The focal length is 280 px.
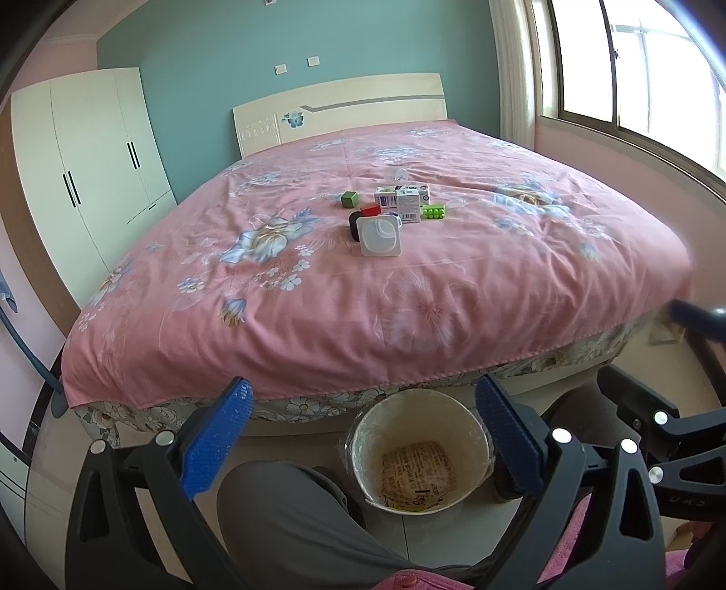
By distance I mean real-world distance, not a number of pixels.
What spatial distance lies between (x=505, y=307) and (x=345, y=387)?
271 millimetres

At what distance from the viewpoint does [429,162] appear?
2.854 feet

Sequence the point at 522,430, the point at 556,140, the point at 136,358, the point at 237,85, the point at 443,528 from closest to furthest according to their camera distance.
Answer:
the point at 522,430 → the point at 136,358 → the point at 443,528 → the point at 556,140 → the point at 237,85

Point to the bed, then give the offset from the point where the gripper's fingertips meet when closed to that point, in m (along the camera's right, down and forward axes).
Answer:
(318, 295), offset (-0.067, -0.043, 0.261)

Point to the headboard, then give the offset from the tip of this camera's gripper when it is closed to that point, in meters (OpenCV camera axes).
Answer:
(340,109), offset (-0.205, -1.620, 1.766)

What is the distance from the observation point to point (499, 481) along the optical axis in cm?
53.6

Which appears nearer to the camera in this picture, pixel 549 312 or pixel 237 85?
pixel 549 312

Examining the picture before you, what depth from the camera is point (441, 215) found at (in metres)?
0.517

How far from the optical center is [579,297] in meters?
0.364

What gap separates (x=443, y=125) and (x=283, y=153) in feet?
3.954

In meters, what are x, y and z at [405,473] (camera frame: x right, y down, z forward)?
(0.107, 0.458, 0.632)

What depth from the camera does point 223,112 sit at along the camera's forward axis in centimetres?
180.4

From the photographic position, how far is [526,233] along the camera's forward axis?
43.0 cm

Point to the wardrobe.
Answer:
(91, 159)

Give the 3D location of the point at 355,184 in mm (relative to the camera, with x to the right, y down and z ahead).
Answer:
(-30, -345, 770)

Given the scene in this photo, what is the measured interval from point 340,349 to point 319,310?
0.061 metres

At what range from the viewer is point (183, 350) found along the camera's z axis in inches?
14.33

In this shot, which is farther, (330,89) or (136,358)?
(330,89)

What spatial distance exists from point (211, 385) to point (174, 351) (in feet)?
0.269

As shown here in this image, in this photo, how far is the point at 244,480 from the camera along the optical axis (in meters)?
0.262

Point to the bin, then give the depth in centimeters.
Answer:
(418, 454), 66.9 centimeters
